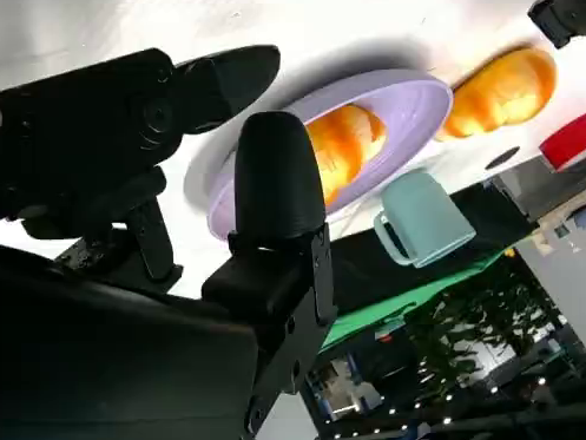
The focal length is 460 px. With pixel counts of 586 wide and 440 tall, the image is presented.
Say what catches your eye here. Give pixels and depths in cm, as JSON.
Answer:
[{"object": "plate", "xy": [414, 105], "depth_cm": 34.9}]

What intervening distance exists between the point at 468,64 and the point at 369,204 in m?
0.246

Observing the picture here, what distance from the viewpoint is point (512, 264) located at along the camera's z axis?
3.999 metres

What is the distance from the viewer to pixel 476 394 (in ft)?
13.592

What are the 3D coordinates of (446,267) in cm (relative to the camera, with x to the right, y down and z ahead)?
(35.1, 10.9, 108.6)

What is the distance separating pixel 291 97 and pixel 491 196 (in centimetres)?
110.5

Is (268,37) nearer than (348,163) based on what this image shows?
Yes

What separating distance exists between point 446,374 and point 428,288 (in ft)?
10.529

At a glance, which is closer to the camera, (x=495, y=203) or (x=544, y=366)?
(x=495, y=203)

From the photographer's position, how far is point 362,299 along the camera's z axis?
97.2 centimetres

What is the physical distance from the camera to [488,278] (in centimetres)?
406.0

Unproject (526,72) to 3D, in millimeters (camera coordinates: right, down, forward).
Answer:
(178, -113, 360)

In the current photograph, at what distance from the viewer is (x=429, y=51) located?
1.017 feet

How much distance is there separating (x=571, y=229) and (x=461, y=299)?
69.33 inches

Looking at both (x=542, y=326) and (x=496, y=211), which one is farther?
(x=542, y=326)

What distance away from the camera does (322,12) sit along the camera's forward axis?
0.222m

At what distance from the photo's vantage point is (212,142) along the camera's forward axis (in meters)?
0.272

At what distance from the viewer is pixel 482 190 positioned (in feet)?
4.095
